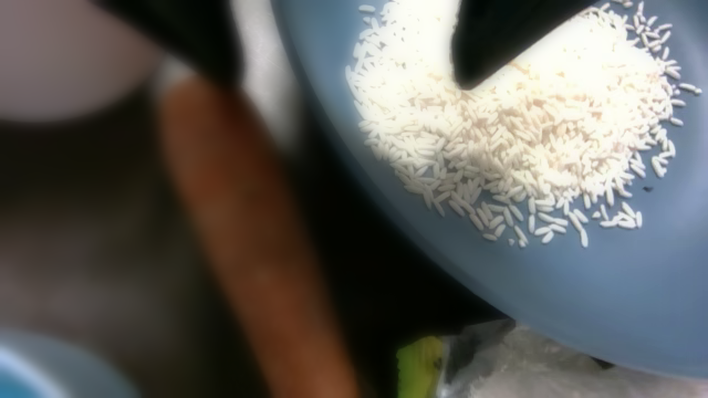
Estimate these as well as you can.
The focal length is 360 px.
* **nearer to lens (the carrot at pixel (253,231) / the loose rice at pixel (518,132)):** The carrot.
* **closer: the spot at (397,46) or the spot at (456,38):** The spot at (456,38).
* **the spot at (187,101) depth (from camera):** 9.1 centimeters.
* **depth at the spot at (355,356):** 10.7 centimeters.
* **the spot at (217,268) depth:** 8.8 centimeters.
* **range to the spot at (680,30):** 14.9 centimeters.
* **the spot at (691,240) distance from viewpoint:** 12.2 centimeters.
